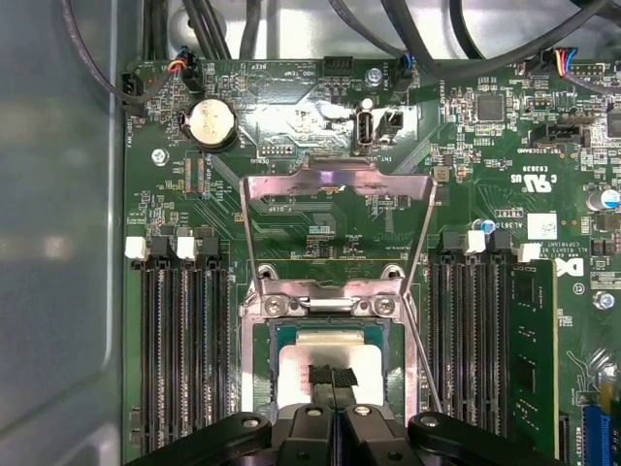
How far does the camera sit from the point at [401, 282]? In cm, please. Roughly is fine. Write numbers in words.

Seventeen centimetres

depth from camera for the point at [51, 33]
In cm, please. Roughly is fine. Write numbers in words.

Thirteen centimetres

What distance separates the point at [545, 316] from the camera? In cm, please. Roughly is fine. Write numbers in words.

Fourteen centimetres

